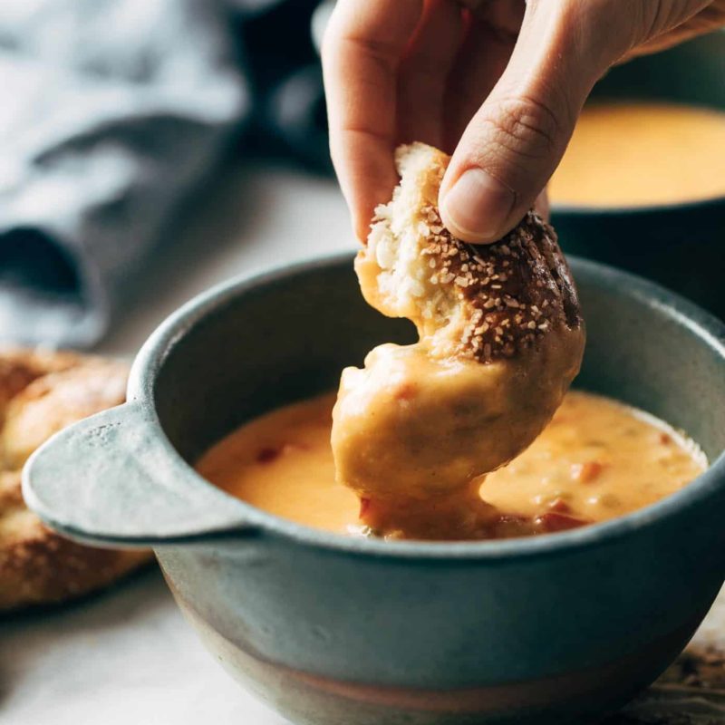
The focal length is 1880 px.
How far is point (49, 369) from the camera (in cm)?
59.0
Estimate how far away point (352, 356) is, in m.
0.556
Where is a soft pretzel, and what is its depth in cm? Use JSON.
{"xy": [457, 350], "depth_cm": 44.0}
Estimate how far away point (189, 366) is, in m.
0.502
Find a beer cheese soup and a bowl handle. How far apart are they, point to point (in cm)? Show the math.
Beer cheese soup: pixel (508, 497), depth ≈ 49.2 cm
Bowl handle: pixel (124, 485), depth ≈ 40.8 cm
Offset in the image plane ≈ 9.0 cm
Depth offset = 49.2 - 40.8 = 8.4 cm
Total distance = sqrt(offset in the image plane^2 + depth offset^2) = sqrt(9.0^2 + 8.4^2) = 12.3 cm
